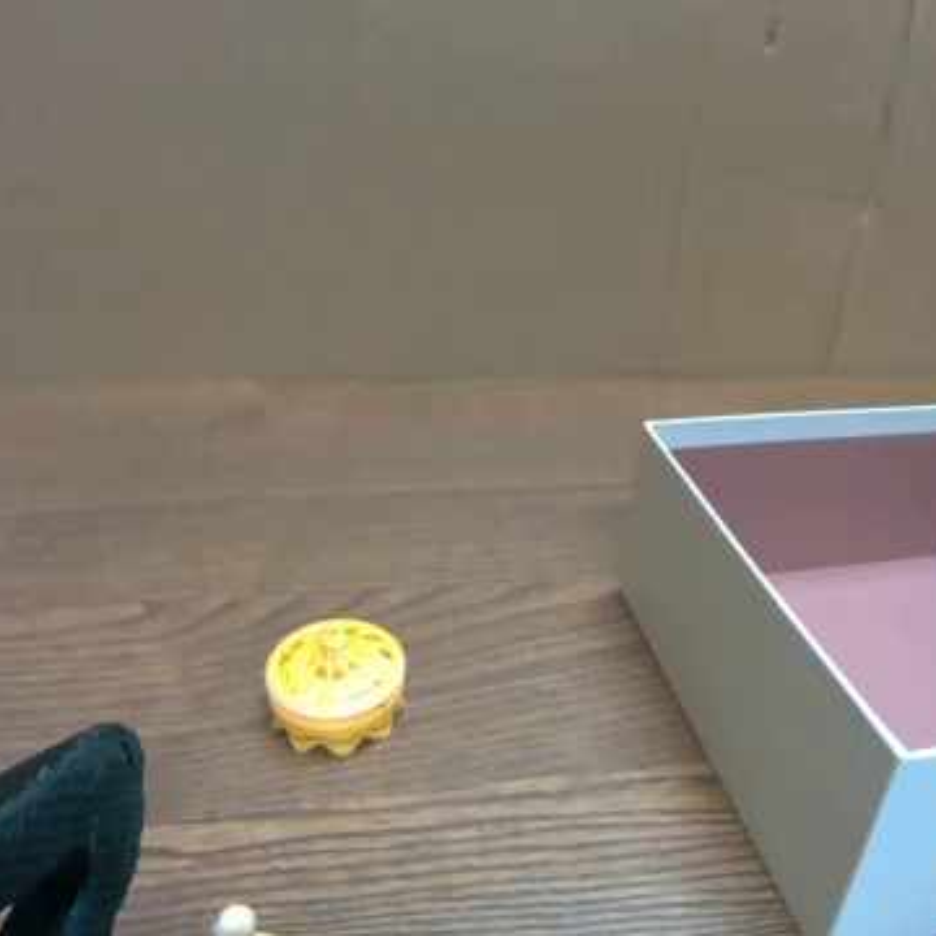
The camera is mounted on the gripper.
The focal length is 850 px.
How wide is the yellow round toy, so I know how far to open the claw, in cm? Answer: Approx. 4.9 cm
